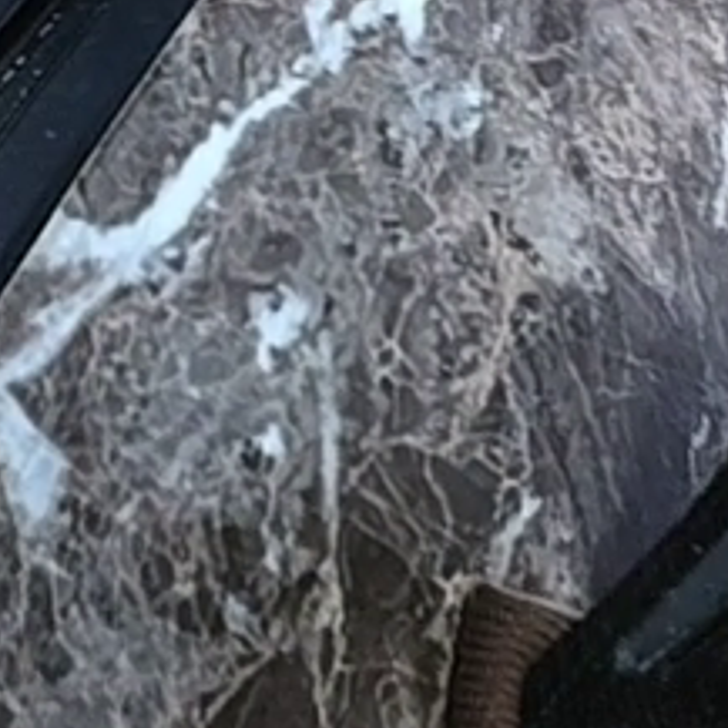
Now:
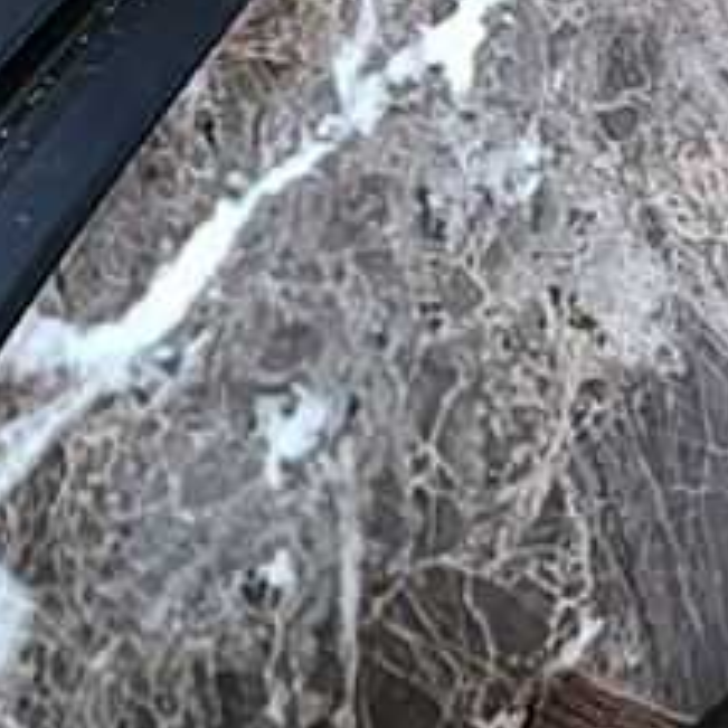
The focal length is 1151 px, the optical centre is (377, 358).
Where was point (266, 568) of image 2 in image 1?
[260, 439]
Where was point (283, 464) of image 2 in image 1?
[272, 352]
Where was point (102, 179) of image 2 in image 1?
[113, 102]
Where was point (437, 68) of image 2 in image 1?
[393, 18]
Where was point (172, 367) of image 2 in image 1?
[178, 265]
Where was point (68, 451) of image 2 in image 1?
[94, 333]
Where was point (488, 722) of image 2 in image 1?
[446, 581]
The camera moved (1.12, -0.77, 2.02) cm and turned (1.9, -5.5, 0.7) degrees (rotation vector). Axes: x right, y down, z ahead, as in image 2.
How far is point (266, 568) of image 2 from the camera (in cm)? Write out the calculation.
Match in image 1: (260, 439)
Lens distortion: small
Corrected for the turn = (260, 439) rotated by (-1.9, 5.5, -0.7) degrees = (372, 478)
Shift in x = 372 − 266 = 106 px
Pixels from centre = 372 − 377 = -5 px
Depth = (focal length × move right − pixels from centre × move ahead) / shift = (1151 × 1.12 − (-5) × 2.02) / 106 = (1289.12 − (-10.1)) / 106 = 1299.22 / 106 = 12.3 cm
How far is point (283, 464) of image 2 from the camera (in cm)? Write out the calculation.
Match in image 1: (272, 352)
Lens distortion: small
Corrected for the turn = (272, 352) rotated by (-1.9, 5.5, -0.7) degrees = (383, 391)
Shift in x = 383 − 283 = 100 px
Pixels from centre = 383 − 377 = 6 px
Depth = (focal length × move right − pixels from centre × move ahead) / shift = (1151 × 1.12 − 6 × 2.02) / 100 = (1289.12 − 12.12) / 100 = 1277 / 100 = 12.8 cm
